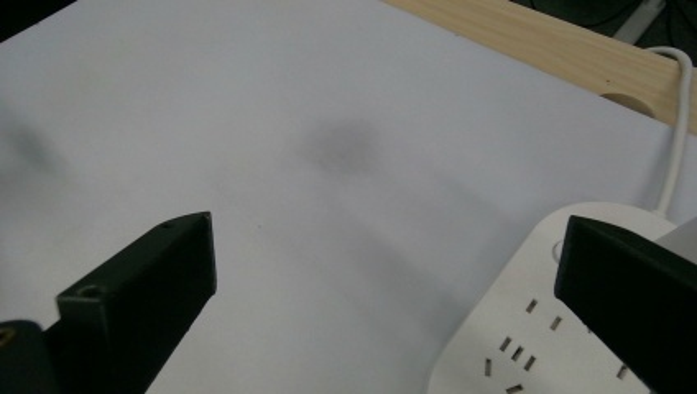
Measured from the camera, the wooden strip at <558, 50> is 13.1 in away.
Between the power strip at <526, 327> and point <563, 28>, the nearer to the camera turns out to be the power strip at <526, 327>.
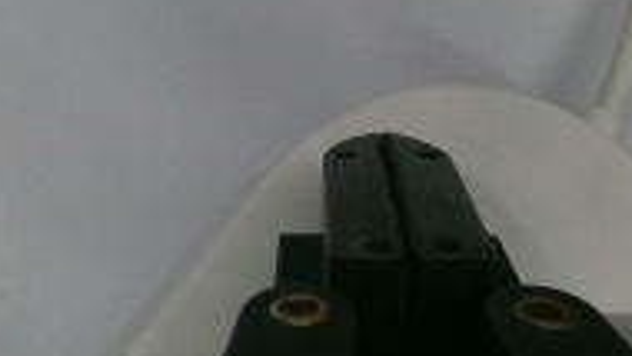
Measured from the camera, point <64, 28> is 5.5 in away.
Between point <417, 154> and point <547, 51>, the nearer to the camera turns out to be point <417, 154>.
